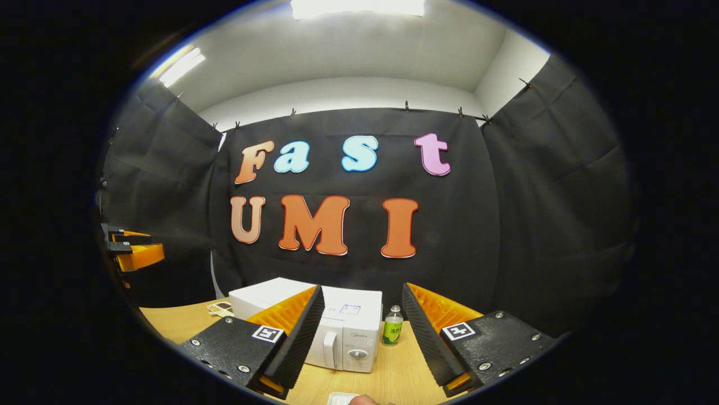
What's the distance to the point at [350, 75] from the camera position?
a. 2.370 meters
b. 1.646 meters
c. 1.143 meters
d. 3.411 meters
b.
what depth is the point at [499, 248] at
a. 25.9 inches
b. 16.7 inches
a.
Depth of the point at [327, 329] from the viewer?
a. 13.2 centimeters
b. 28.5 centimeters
b.
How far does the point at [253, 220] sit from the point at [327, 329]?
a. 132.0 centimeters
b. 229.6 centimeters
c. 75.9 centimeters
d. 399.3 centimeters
c.
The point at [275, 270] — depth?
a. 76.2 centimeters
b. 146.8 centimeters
a.
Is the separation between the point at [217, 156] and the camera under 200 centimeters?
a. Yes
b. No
a.
